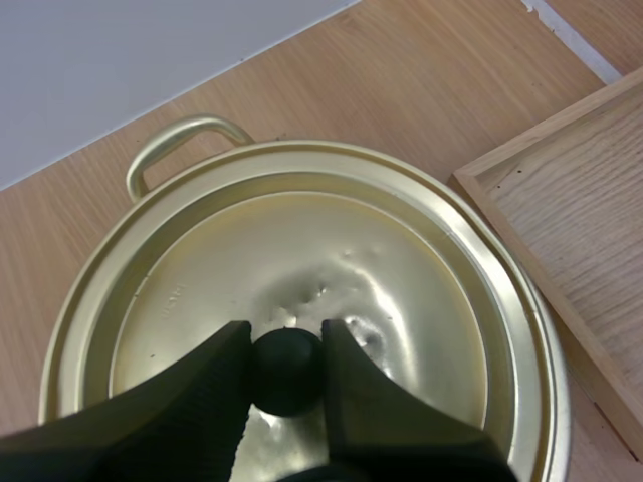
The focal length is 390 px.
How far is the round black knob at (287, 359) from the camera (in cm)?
11.3
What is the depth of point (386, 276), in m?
0.142
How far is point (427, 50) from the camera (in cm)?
25.6
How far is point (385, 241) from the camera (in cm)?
14.8
